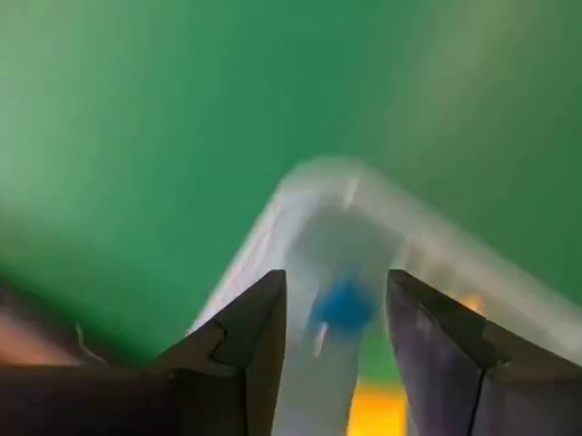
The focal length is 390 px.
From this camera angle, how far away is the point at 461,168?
0.695 ft

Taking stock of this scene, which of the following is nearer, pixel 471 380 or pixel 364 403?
pixel 471 380

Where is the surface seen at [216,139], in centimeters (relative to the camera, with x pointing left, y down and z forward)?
(4.3, -4.5, 23.0)

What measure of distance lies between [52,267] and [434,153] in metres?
0.252

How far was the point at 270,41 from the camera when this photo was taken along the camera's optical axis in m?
0.215

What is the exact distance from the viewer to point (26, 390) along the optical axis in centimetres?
3.5

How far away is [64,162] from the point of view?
0.248 m

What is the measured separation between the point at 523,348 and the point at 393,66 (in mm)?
178

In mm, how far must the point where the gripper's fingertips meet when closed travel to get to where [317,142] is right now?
129

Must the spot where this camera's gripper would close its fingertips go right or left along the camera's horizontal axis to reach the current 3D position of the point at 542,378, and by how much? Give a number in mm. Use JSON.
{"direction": "right", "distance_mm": 18}

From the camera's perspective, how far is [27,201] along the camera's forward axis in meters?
0.258

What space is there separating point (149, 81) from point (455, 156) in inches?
7.02

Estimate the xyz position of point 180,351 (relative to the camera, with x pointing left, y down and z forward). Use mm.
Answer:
(18, 21, 63)

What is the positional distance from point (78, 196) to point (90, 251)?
36 millimetres

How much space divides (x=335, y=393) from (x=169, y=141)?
0.188 meters

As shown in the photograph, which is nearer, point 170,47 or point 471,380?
point 471,380

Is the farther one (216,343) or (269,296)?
(269,296)

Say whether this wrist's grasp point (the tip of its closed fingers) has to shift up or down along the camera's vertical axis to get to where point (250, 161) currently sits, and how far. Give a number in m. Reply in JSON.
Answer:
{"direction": "up", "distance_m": 0.053}

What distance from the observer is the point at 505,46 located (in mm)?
197

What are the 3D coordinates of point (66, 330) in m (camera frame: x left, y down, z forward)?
(0.148, 0.074, 0.262)

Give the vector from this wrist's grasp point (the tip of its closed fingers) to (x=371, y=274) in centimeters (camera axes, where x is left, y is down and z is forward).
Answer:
(-3.4, 1.3, 12.2)

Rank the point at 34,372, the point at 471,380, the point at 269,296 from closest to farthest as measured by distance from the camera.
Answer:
the point at 34,372 < the point at 471,380 < the point at 269,296

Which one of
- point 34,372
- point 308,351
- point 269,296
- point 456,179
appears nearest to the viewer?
point 34,372

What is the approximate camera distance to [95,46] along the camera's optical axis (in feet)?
0.758

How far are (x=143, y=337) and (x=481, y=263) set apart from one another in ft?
0.718

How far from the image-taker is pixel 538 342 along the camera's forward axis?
0.223 metres

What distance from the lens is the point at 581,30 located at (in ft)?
0.624
